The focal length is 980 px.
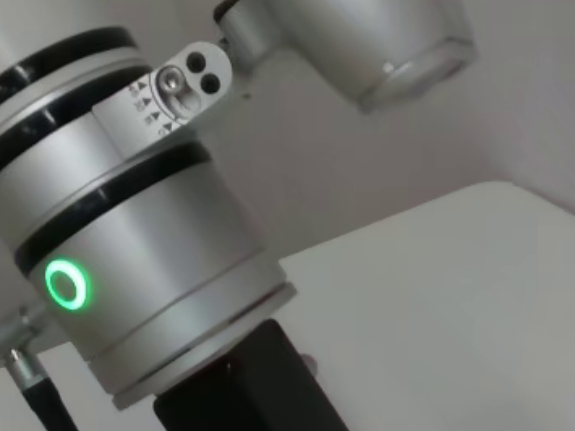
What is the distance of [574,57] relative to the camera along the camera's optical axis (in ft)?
2.071

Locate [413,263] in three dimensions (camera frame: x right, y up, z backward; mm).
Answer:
(89, -34, -690)

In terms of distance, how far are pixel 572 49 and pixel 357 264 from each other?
207 millimetres

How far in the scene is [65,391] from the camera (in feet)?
2.093

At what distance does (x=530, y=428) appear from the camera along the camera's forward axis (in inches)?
20.03

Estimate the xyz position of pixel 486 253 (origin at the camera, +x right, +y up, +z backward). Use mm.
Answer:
(139, -27, -680)

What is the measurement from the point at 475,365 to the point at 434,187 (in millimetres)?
349

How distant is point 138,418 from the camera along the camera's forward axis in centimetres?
59.1

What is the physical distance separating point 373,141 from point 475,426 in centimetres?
49.6

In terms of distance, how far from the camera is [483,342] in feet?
1.927

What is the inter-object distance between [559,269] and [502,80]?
0.511 ft

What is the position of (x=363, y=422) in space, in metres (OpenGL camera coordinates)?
(0.043, -0.116, -0.542)

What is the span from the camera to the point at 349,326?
0.634m

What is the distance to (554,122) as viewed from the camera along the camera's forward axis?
68.3 centimetres

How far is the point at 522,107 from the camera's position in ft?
2.335

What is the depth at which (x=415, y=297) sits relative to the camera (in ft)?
2.131

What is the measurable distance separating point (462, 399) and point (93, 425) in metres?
0.224
